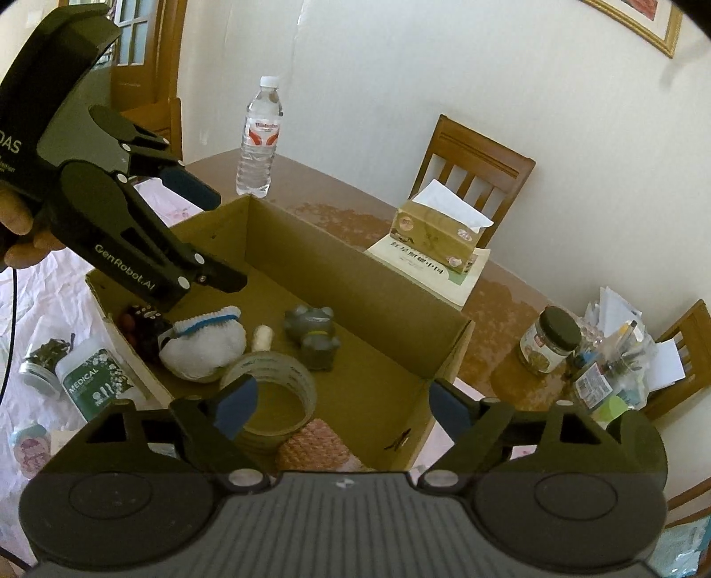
If the wrist camera were rolled a full turn about its viewing axis before the shot, which side of the white booklet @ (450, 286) would the grey toy animal appear on, right or left?
Left.

If the picture were rotated 90 degrees to the left, would the white booklet sit above or below the grey toy animal?
Above.

